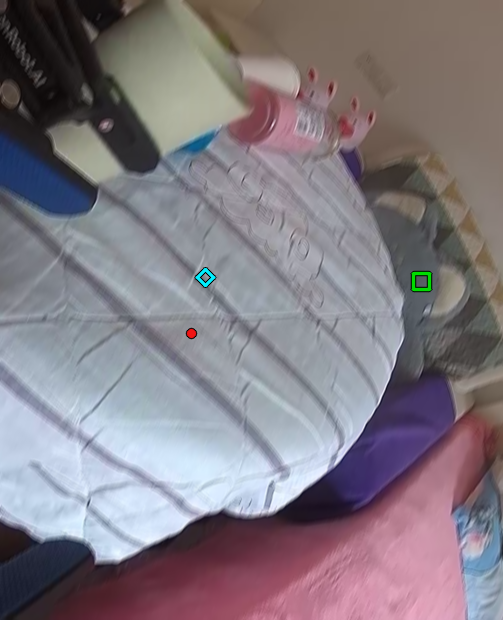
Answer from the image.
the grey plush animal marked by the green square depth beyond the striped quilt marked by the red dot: 70 cm
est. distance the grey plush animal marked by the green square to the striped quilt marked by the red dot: 85 cm
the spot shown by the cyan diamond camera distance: 25 cm
